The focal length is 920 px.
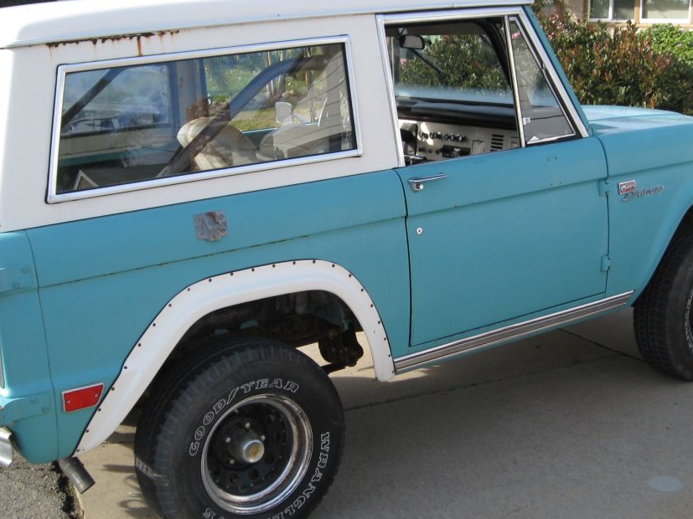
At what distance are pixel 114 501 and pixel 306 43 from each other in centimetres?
210

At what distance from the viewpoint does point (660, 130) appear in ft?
14.9

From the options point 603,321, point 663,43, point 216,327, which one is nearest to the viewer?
point 216,327

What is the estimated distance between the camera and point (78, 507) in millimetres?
3948

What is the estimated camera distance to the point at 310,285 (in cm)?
345

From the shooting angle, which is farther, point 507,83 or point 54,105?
point 507,83

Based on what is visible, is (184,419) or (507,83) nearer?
(184,419)

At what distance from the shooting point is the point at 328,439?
3.61 m

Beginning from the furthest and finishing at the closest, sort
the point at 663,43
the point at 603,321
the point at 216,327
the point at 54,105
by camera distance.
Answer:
the point at 663,43 → the point at 603,321 → the point at 216,327 → the point at 54,105

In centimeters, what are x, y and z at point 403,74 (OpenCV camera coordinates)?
(29, -95, 472)

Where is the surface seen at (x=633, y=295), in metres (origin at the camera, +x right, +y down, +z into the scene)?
(1.41, 0.18, 4.56)

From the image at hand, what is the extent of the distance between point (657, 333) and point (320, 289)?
2.10m

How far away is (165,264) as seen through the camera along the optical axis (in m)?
3.16

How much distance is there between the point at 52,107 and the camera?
3.03m

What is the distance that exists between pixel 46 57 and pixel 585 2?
59.4 feet

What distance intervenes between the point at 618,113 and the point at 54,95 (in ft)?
11.2

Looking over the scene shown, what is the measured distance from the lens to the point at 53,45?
3.02m

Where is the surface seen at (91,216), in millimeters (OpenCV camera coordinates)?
(-860, -146, 3090)

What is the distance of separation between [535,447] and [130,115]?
239 cm

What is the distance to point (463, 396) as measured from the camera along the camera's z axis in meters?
4.92

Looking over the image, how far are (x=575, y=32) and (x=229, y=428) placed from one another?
683cm

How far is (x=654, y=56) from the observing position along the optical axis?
8.83 m

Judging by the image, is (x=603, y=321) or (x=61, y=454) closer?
(x=61, y=454)
